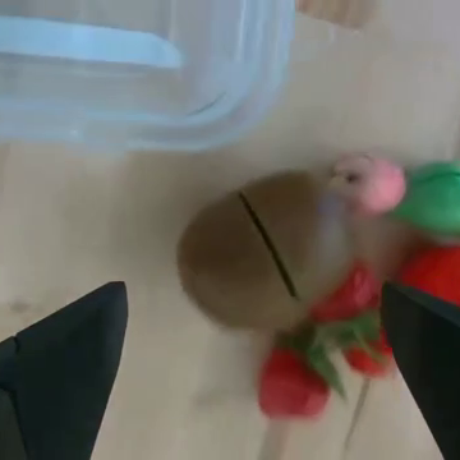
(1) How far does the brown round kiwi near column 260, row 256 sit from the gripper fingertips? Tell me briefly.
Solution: It measures 3.4 cm.
